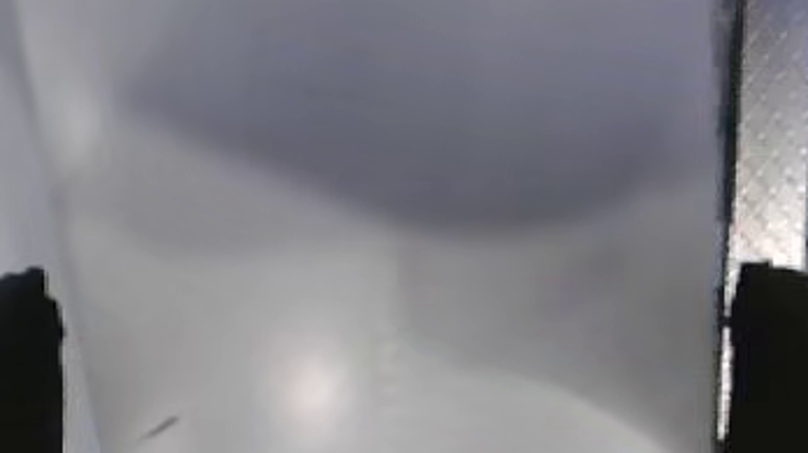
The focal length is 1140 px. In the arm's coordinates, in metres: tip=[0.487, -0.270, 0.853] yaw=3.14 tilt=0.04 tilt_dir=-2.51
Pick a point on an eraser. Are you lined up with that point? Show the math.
Eraser: pixel (354, 29)
Going straight down, the gripper lands at: (379, 208)
Offset right in the picture ≈ -0.003 m
Offset up in the picture ≈ 0.025 m
Picture right, in the arm's axes = (cos(yaw), sin(yaw)) = (cos(3.14), sin(3.14)) = (-1.000, 0.002)
Picture up, in the arm's axes = (-sin(yaw), cos(yaw)) = (-0.002, -1.000)
Move = offset right · picture right + offset up · picture up = -0.003 · (-1.000, 0.002) + 0.025 · (-0.002, -1.000) = (0.003, -0.025) m
Goal = tip + move = (0.487, -0.270) + (0.003, -0.025) = (0.490, -0.295) m
Length of the move = √(0.003² + (-0.025)²) = 0.025 m
Lined up (within 0.02 m)? 0.025 ≥ 0.02, so no
